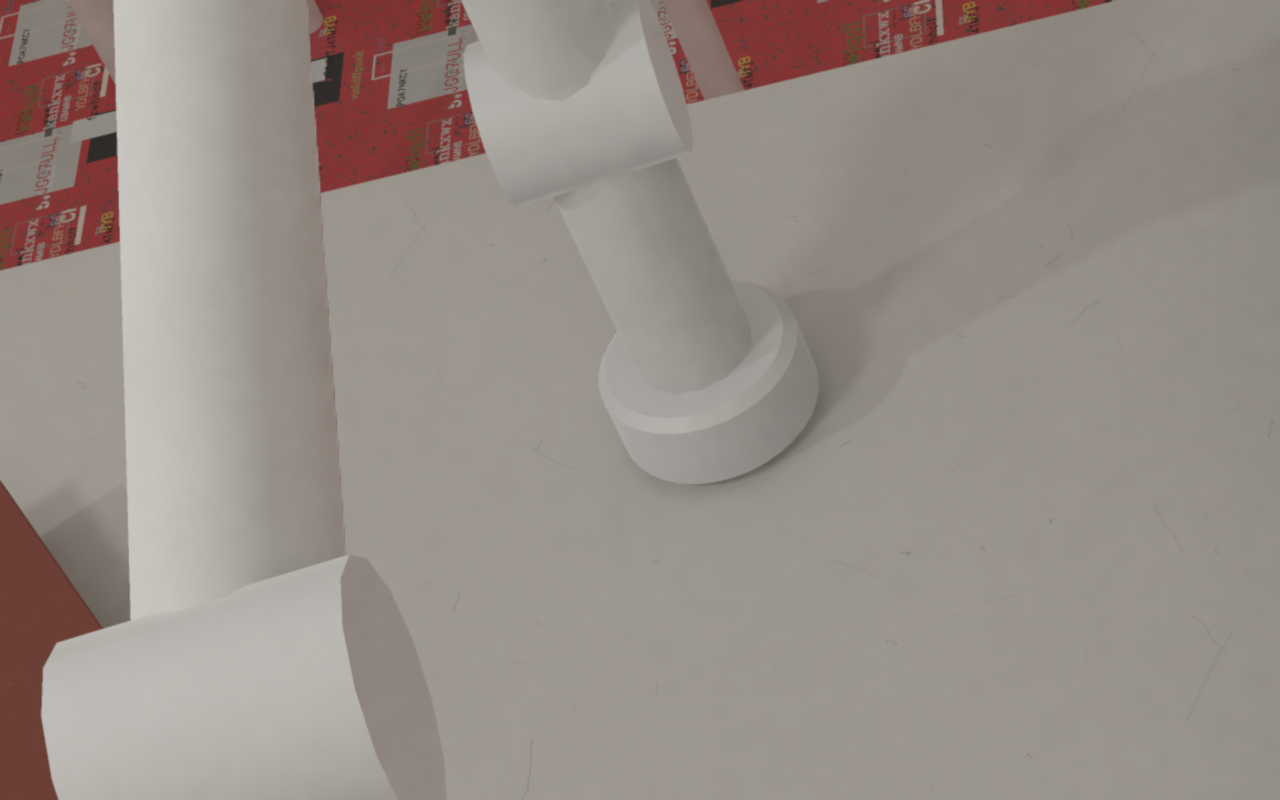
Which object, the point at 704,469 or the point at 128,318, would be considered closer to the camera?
the point at 128,318

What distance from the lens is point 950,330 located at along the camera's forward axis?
142.0 cm

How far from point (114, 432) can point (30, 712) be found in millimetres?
179

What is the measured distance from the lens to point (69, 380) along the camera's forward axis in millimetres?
1564

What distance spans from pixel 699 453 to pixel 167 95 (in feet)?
1.836

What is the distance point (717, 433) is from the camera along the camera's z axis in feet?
4.541

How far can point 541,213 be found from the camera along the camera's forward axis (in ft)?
5.050

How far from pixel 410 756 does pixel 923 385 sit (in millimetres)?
664

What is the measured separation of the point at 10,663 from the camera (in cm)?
140.4

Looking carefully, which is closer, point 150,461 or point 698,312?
point 150,461

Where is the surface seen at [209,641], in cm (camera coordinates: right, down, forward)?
(-8.2, 4.6, 75.0)

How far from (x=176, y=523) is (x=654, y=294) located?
0.589 metres

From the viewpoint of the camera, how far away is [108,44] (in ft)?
8.815

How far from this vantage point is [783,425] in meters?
1.396

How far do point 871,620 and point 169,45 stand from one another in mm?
532

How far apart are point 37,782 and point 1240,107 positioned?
0.501 m

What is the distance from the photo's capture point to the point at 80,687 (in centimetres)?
75.3

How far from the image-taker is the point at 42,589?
142.5 cm

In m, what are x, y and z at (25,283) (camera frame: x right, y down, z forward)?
(-0.252, -0.048, 1.616)

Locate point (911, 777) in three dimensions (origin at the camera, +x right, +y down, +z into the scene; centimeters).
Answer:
(8.9, 12.3, 128.5)

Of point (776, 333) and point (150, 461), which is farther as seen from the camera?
point (776, 333)
